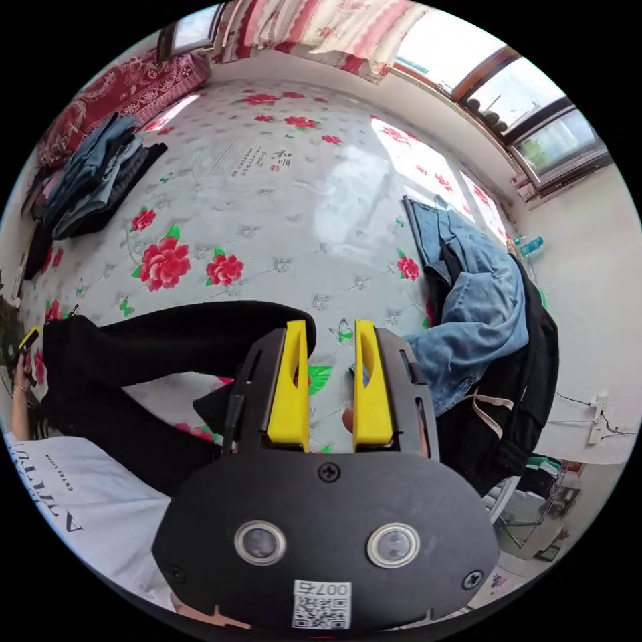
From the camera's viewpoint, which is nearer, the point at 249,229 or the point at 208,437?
the point at 208,437

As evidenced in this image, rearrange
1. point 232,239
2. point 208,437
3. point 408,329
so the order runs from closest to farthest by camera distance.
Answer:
point 208,437, point 232,239, point 408,329

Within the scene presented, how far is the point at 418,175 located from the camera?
0.62 meters

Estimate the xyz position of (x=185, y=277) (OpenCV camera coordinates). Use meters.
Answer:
(-0.294, -0.110, 0.341)

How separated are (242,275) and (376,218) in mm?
422

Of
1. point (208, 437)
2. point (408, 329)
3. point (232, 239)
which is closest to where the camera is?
point (208, 437)

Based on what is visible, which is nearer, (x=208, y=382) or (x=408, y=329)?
(x=208, y=382)

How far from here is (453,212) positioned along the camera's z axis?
1.915ft

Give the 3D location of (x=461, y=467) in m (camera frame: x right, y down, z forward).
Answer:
(0.304, 0.299, 0.260)

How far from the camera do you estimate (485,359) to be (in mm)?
270

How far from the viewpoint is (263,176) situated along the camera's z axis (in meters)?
0.42

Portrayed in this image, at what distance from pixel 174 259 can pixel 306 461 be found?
482 millimetres

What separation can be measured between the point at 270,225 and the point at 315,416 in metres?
0.45

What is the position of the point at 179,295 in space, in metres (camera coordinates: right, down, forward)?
(-0.301, -0.069, 0.333)

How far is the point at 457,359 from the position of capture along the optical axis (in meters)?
0.29

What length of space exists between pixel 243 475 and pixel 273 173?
642 millimetres

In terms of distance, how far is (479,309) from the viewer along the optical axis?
1.034ft

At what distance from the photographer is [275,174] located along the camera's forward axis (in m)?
0.43

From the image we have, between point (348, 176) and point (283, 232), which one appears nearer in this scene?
point (283, 232)

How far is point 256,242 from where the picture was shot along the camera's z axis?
0.39 metres

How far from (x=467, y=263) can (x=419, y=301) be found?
18.6 centimetres

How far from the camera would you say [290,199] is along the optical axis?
432 mm

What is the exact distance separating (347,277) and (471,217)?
92.7 centimetres
